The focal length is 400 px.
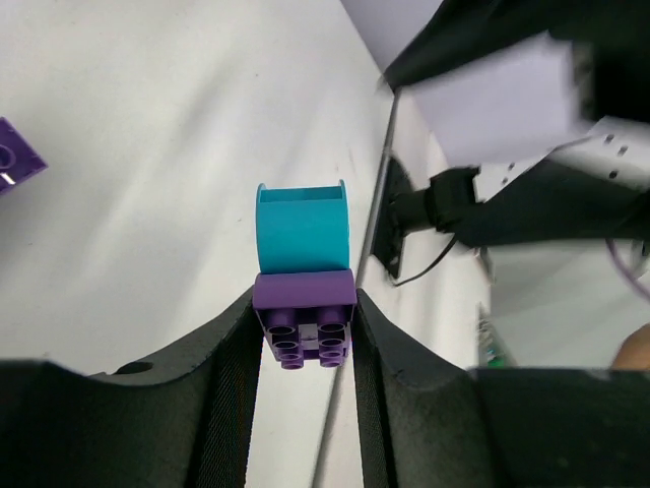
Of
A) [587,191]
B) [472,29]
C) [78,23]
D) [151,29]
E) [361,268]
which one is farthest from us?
[361,268]

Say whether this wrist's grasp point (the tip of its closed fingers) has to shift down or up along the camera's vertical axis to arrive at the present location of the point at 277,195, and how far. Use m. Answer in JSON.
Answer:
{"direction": "up", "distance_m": 0.036}

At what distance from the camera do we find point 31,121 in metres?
0.24

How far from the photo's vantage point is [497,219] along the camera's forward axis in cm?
19.3

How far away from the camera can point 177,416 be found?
60mm

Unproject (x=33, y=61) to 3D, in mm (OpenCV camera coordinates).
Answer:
(-180, -114, 243)

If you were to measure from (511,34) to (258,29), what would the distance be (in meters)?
0.38

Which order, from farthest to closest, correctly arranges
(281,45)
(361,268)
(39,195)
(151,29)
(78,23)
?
(361,268), (281,45), (151,29), (78,23), (39,195)

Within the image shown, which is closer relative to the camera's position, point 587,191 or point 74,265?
point 587,191

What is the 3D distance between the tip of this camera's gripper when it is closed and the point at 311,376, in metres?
0.29

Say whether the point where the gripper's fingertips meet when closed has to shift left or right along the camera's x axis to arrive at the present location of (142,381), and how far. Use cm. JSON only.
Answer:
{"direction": "left", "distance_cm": 2.2}

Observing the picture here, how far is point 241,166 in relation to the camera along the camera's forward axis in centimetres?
37.8

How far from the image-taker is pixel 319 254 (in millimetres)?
136

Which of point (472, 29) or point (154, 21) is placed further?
point (154, 21)

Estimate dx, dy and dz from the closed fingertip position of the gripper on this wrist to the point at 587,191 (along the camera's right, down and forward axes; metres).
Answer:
(0.127, -0.043, 0.031)

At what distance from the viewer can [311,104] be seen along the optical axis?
0.49 meters

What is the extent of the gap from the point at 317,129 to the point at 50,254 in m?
0.34

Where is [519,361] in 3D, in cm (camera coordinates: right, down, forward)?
(60.8, 35.6, 122.3)

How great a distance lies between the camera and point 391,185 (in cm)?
62.3

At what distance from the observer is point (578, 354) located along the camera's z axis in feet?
3.76

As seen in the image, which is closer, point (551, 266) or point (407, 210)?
point (407, 210)

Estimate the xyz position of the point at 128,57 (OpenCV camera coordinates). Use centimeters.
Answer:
(-14.7, -14.2, 29.6)

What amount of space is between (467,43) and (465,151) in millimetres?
790

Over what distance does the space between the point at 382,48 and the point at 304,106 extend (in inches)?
12.02

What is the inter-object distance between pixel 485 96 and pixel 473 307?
1.547ft

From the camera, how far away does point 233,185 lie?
0.36 m

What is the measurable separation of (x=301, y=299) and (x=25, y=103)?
23.2cm
